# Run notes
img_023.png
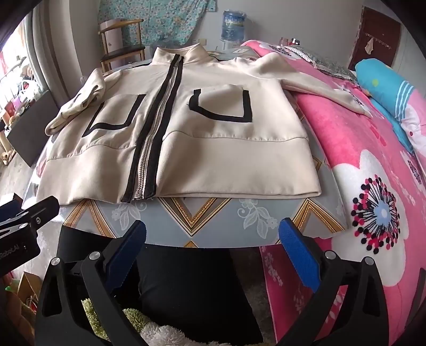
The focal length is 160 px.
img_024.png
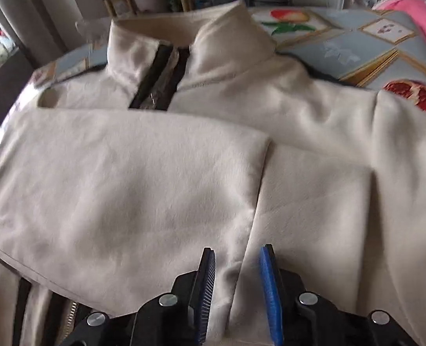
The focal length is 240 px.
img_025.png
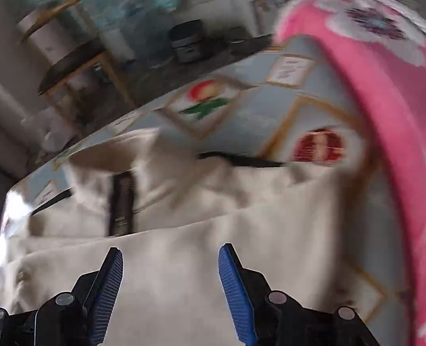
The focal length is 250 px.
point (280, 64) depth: 366 mm
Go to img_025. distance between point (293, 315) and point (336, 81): 332 mm
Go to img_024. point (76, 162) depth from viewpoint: 187 mm
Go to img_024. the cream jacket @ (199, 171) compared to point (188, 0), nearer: the cream jacket @ (199, 171)
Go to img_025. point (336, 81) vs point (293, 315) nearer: point (293, 315)
